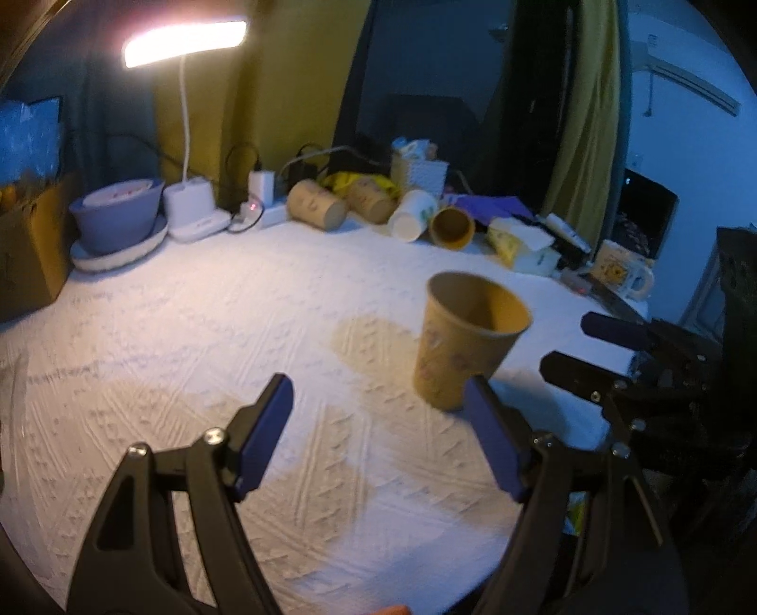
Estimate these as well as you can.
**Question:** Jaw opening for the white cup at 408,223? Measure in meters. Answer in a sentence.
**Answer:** To grasp the white cup at 408,223, the gripper must open about 0.053 m.

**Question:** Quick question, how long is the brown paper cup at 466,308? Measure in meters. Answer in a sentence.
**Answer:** The span of the brown paper cup at 466,308 along its longest direction is 0.098 m.

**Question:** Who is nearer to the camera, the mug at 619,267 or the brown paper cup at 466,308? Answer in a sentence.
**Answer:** Comparing the mug at 619,267 and the brown paper cup at 466,308, the smaller distance from the camera belongs to the brown paper cup.

